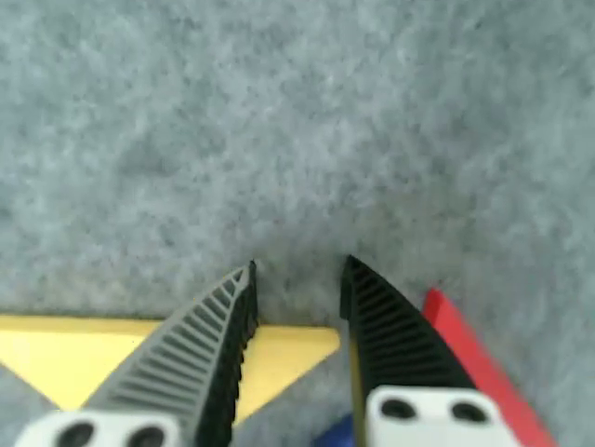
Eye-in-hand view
Tell me: the surface at [359, 42] or the surface at [280, 368], which is nearer the camera? Answer in JSON.
=> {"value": "surface at [359, 42]"}
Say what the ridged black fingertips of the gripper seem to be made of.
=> Rubber or plastic
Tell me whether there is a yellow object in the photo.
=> Yes, there is a yellow object in the photo.
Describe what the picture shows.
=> A two-fingered gripper with ridged dark tips hovers over a mottled gray surface, with flat yellow, red and blue pieces near the bottom of the view.
Which is the more faraway one, the surface at [4, 42] or the surface at [424, 184]? Answer in JSON.
=> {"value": "surface at [424, 184]"}
Distance of the spot near [473, 358] from the lens? Measure in inches. Answer in JSON.
=> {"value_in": 5.3}
Compare the depth of the surface at [363, 159] and the surface at [549, 304]; which is closer to the camera? Answer in JSON.
=> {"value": "surface at [363, 159]"}
